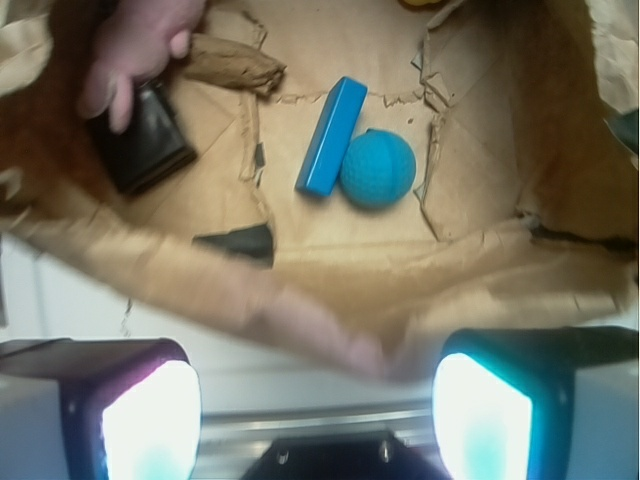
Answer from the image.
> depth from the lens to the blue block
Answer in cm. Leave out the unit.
17
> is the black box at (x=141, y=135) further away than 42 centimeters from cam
No
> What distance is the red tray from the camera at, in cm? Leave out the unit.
No red tray visible
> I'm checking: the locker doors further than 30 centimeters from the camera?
Not in this picture
